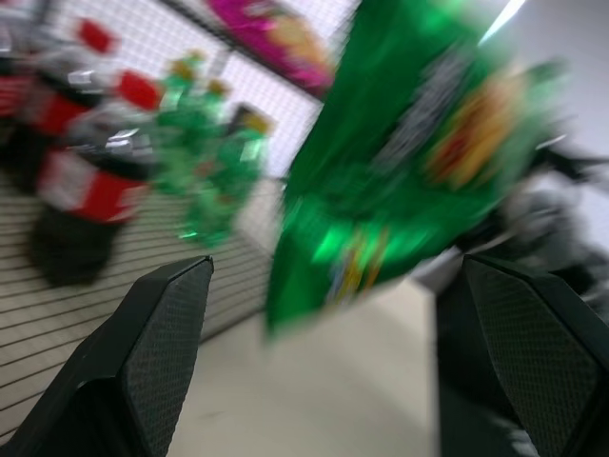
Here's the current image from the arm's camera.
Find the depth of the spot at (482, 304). About 9.4 cm.
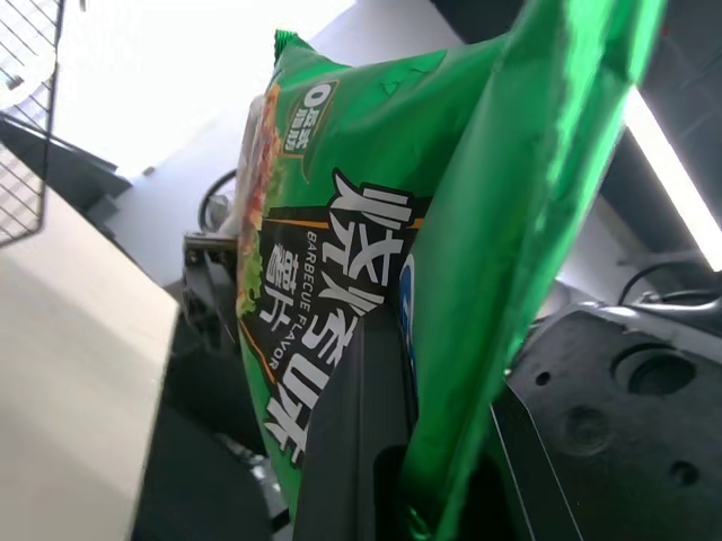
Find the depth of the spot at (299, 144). About 12.5 cm.
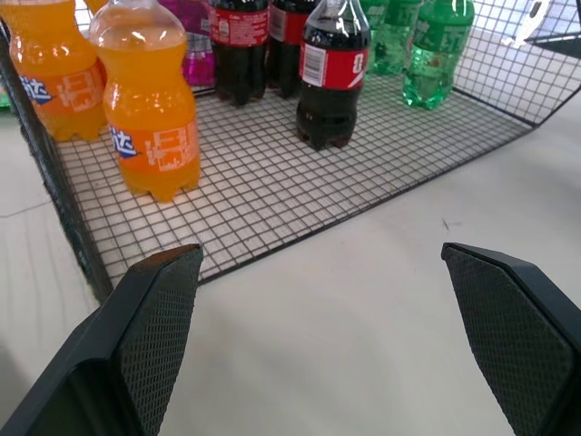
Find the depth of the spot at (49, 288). About 22.1 cm.
